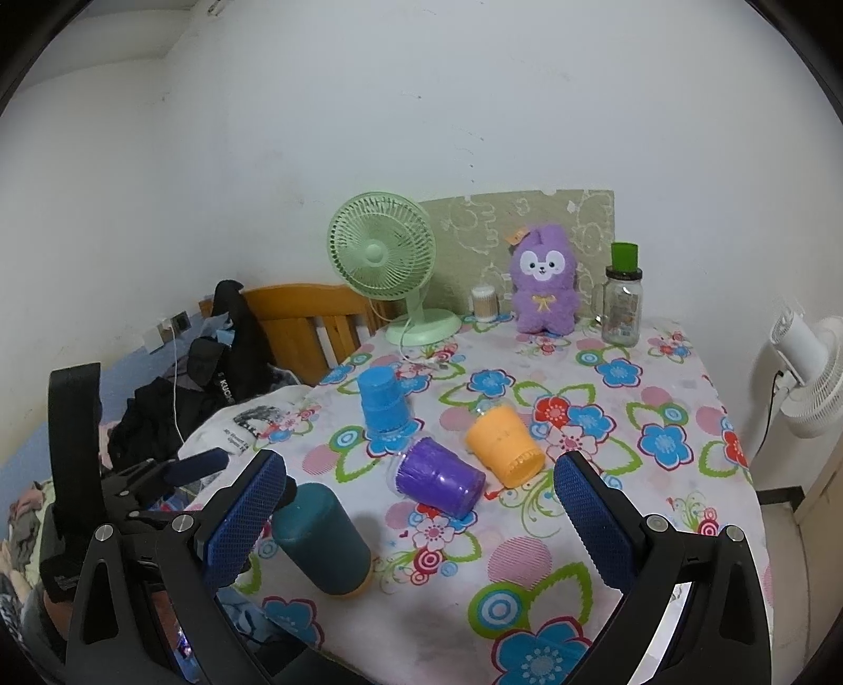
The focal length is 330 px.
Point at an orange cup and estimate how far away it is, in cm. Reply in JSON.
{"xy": [499, 436], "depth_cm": 32.0}
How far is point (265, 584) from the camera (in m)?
0.25
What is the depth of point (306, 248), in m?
0.88
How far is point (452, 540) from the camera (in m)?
0.28
